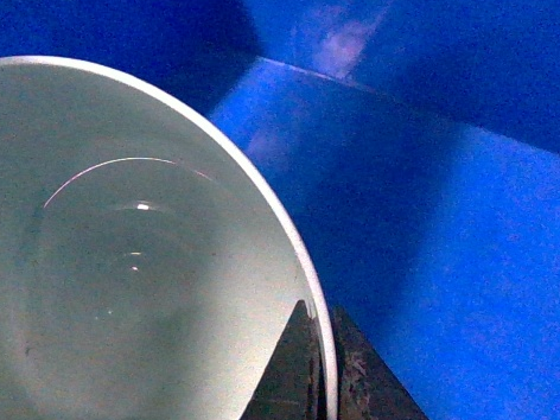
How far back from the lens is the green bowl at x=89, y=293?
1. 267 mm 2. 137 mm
2
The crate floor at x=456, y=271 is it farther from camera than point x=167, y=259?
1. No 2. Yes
2
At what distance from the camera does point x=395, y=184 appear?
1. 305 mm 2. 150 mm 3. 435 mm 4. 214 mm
1
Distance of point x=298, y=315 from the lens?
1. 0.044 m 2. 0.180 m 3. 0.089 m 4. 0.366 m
3
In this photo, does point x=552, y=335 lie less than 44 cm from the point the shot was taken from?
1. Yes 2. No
1
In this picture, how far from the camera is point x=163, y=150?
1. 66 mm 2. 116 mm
2
